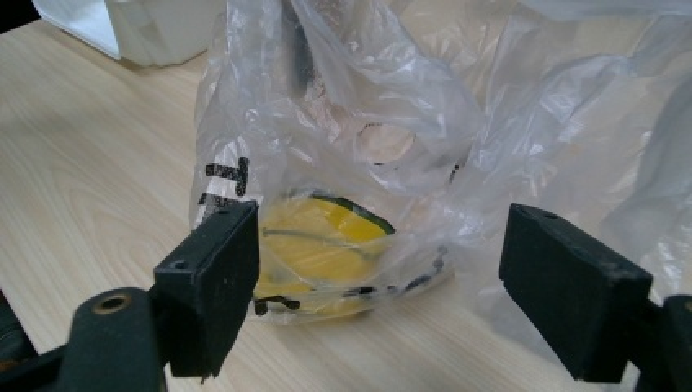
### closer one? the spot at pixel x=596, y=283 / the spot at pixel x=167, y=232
spot at pixel x=596, y=283

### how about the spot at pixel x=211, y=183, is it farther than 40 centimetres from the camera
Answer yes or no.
No

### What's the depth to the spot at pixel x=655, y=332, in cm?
6.3

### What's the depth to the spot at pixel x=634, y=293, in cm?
6.4

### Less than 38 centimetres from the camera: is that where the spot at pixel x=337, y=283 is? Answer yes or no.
Yes

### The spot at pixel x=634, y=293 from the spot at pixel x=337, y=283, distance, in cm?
14.2

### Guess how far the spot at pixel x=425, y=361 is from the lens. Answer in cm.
18.0

